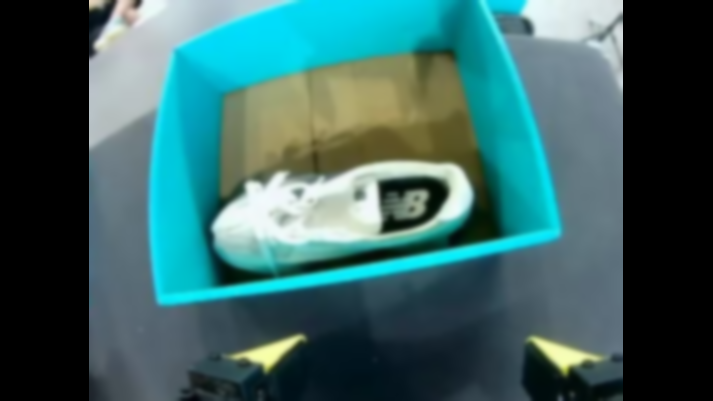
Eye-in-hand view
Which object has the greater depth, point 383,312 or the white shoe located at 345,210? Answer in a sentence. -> That would be point 383,312.
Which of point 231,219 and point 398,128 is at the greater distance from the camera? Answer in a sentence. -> Point 398,128 is further away.
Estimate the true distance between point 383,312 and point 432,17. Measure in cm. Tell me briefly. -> About 37.4cm, straight-line.
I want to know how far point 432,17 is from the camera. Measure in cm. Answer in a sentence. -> Point 432,17 sits about 33.0cm away.
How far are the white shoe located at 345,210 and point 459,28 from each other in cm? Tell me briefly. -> 28.9cm or so.
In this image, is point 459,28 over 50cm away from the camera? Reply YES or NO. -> NO
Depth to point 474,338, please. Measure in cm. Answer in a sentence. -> The camera is 31.8cm from point 474,338.
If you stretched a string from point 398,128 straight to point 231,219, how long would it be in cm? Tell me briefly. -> About 23.0cm apart.
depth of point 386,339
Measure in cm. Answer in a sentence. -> I'd say 33.2cm.
